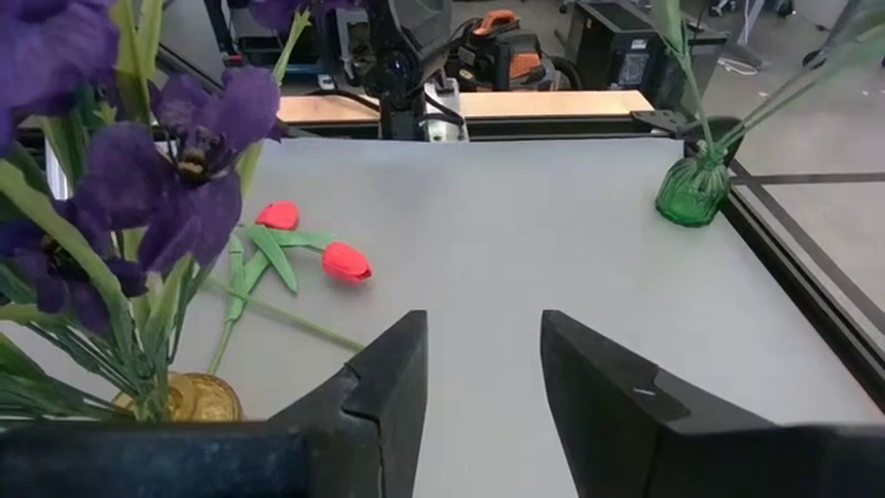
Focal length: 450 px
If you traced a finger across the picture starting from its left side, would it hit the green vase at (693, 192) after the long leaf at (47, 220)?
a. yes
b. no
a. yes
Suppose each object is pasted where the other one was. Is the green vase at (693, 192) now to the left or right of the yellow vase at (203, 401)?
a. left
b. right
a. left
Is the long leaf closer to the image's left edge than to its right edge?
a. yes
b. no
a. yes
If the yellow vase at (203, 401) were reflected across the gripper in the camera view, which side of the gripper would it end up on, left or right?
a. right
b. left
a. right
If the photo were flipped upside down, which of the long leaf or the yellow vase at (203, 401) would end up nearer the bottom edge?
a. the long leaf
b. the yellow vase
a. the long leaf
